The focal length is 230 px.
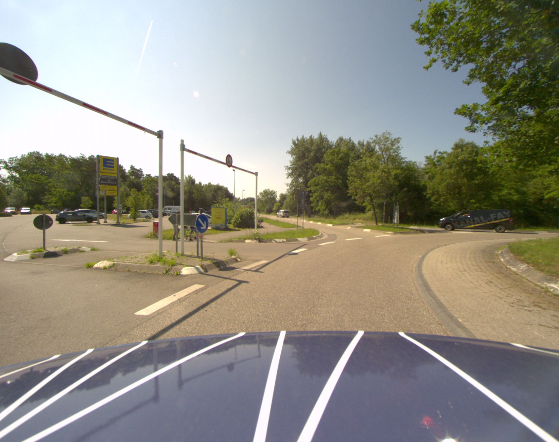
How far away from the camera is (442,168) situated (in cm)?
2421

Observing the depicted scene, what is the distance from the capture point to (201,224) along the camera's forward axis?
22.8 feet

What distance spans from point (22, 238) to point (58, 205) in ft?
253

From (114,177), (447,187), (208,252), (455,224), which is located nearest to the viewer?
(208,252)

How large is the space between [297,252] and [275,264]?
2.56 meters

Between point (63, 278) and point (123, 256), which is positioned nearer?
point (63, 278)

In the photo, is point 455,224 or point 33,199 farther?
point 33,199

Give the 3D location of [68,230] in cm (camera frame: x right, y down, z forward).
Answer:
(-1901, 87, 2120)

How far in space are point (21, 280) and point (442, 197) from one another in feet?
103

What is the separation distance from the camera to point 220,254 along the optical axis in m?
9.71

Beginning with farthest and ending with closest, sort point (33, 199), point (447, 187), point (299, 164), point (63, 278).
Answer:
point (33, 199) > point (299, 164) > point (447, 187) > point (63, 278)

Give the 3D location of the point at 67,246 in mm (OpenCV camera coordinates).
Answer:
(-11039, 1330, 12276)

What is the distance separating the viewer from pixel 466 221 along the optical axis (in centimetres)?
1907

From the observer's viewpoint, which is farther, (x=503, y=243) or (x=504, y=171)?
(x=503, y=243)

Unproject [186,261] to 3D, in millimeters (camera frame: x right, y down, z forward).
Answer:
(-2886, 1266, 7276)

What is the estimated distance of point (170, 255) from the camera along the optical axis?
874 centimetres

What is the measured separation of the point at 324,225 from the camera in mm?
27879

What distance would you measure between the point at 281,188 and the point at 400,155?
3322 cm

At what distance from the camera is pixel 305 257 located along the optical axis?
8.67 metres

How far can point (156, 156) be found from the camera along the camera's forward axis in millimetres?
6639

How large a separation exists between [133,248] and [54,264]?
341 centimetres

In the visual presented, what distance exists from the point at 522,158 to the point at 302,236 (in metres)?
10.2

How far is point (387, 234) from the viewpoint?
16837mm
